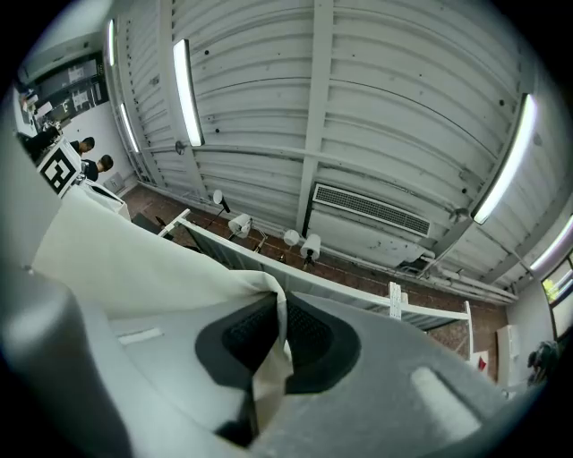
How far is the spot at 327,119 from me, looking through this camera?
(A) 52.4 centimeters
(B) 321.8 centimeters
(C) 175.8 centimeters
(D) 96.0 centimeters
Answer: (D)
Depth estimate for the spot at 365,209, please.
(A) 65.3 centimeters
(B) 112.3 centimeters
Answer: (B)
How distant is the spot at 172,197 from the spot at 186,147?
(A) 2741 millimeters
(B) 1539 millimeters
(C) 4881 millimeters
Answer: (B)
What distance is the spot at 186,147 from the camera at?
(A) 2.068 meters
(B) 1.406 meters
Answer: (B)
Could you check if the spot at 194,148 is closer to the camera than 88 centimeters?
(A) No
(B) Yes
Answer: (A)
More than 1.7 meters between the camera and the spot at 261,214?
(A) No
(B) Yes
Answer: (B)
